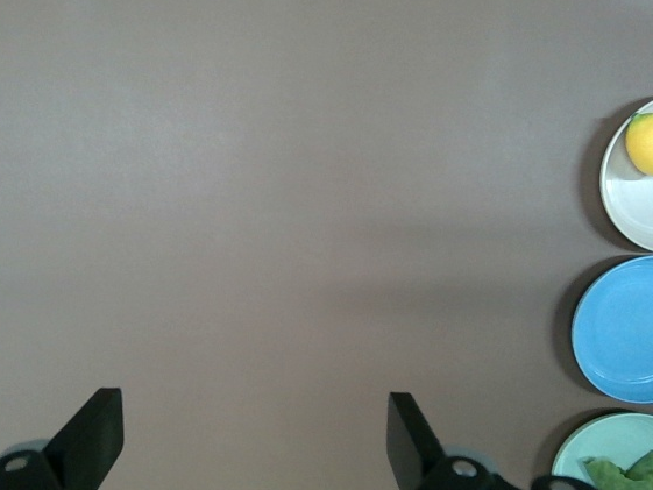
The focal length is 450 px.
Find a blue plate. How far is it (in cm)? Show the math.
Position in the image: (612, 322)
Endpoints: (612, 269), (612, 396)
Apparent size = 396 - 269 = 127 px
Physical size: about 17.0 cm
Depth = focal length * physical size / apparent size = 450 * 17.0 / 127 = 60.2 cm
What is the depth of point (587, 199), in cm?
57.3
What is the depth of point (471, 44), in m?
0.549
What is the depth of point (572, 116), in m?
0.560
